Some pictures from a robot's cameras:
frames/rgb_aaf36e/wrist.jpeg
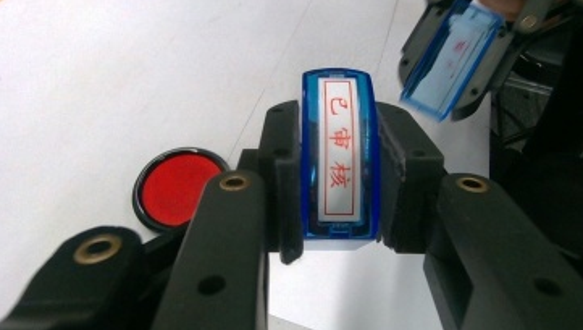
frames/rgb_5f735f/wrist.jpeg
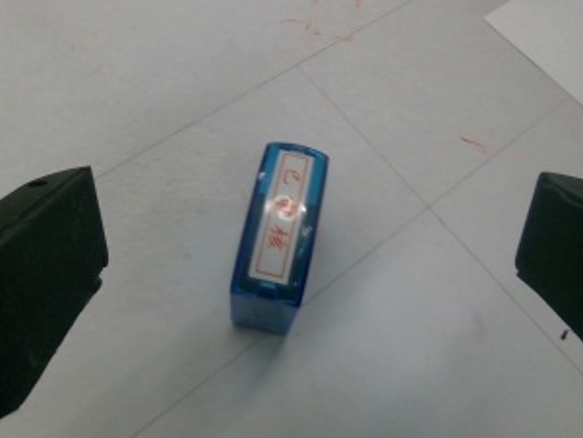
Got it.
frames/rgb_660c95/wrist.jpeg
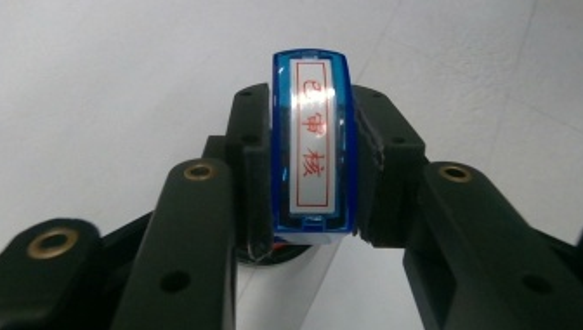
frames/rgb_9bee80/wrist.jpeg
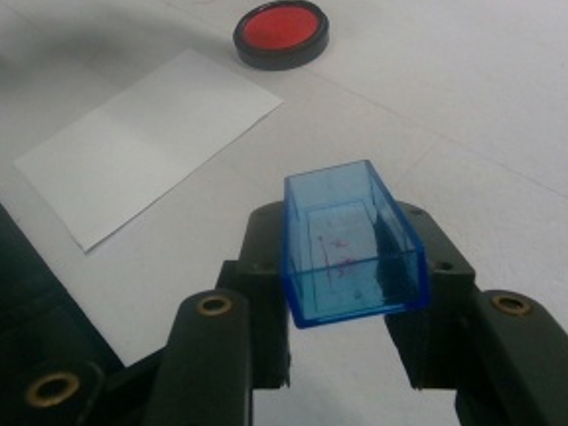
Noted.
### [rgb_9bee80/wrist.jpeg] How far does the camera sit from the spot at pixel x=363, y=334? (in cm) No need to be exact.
18

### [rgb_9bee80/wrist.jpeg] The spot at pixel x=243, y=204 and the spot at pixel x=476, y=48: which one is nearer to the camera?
spot at pixel x=243, y=204

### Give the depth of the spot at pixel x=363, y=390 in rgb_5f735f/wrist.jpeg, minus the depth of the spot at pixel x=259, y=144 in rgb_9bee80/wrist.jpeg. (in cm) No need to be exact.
-11

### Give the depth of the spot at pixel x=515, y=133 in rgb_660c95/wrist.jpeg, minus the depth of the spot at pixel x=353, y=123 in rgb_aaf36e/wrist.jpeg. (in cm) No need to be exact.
14

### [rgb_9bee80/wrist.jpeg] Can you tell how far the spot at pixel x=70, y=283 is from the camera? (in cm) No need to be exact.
22

